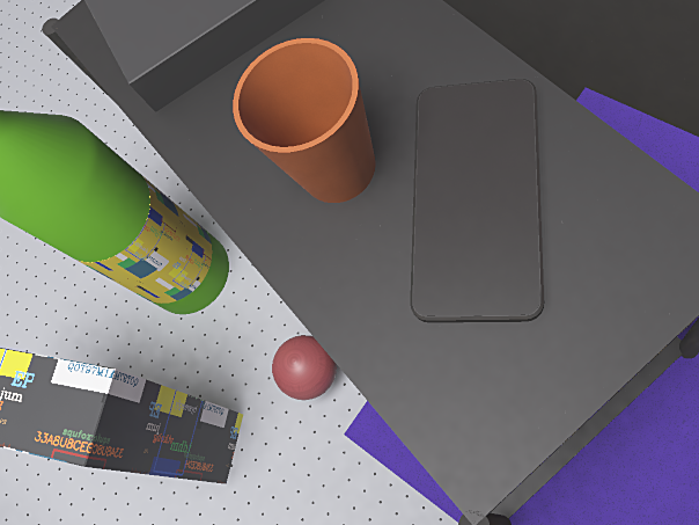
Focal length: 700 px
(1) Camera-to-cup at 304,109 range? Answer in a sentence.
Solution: The depth is 418 millimeters.
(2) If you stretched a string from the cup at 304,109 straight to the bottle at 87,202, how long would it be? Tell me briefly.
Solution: 185 millimeters or so.
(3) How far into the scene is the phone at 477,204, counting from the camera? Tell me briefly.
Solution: 399 millimeters or so.
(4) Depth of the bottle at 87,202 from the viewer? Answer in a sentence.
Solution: It's about 499 millimeters away.
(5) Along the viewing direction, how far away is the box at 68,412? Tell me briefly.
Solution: Estimated at 455 millimeters.
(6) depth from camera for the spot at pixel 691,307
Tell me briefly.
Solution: 358 millimeters from the camera.
